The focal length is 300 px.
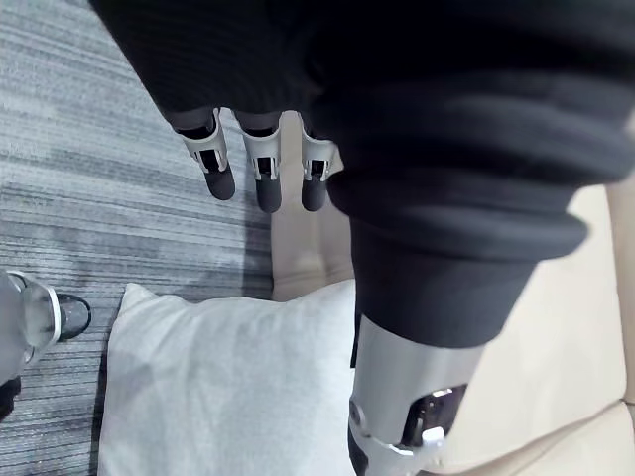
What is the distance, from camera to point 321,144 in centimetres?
13.4

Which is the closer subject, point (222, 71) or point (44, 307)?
point (222, 71)

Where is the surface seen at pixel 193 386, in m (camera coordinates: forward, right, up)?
(0.300, -0.132, -0.139)

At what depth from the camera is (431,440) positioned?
0.072 meters

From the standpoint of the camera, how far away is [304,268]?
19.15 inches

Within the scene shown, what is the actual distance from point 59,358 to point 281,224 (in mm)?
363

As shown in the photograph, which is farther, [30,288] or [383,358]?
[30,288]

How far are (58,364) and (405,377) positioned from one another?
49.2 cm

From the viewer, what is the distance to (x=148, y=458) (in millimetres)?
303

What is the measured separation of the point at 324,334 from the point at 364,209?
0.672ft

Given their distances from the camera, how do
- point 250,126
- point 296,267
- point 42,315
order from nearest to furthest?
point 250,126, point 42,315, point 296,267

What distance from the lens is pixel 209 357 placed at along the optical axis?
0.303m

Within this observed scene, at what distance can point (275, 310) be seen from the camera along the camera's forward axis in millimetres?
287

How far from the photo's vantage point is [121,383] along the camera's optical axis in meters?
0.364

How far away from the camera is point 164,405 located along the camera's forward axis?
1.021 ft

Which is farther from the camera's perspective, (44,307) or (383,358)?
(44,307)

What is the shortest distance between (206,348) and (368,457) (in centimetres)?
26.7

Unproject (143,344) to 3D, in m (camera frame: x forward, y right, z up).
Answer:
(0.362, -0.219, -0.117)

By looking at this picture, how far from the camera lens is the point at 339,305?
25.7cm

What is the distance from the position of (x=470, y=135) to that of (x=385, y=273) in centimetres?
3.0

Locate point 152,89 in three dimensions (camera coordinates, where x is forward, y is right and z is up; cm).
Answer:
(8.1, -4.7, 4.2)

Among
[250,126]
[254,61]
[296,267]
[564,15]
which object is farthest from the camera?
[296,267]

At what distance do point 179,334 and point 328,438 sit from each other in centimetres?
20.9
